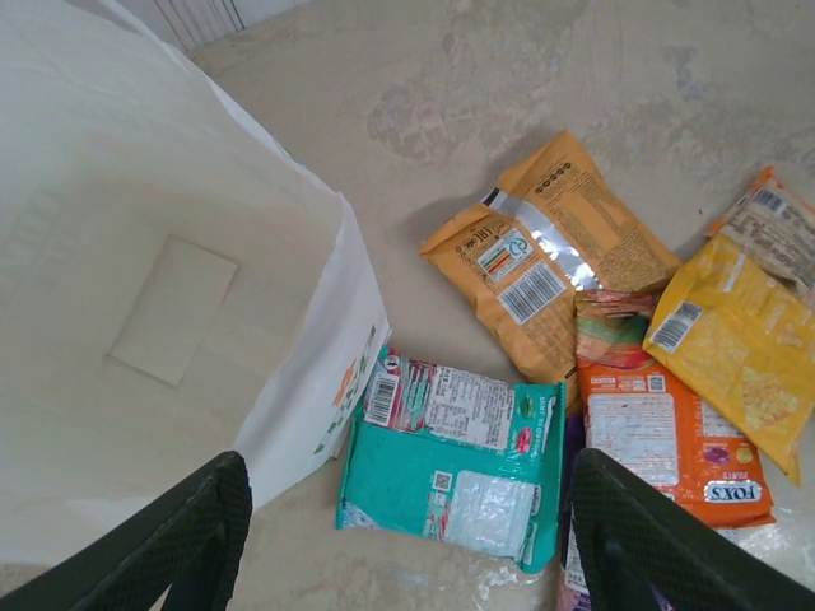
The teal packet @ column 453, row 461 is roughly 0.15 metres across.
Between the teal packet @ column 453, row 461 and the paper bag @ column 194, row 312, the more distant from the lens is the paper bag.
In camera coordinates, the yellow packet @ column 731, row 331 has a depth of 0.35 metres.
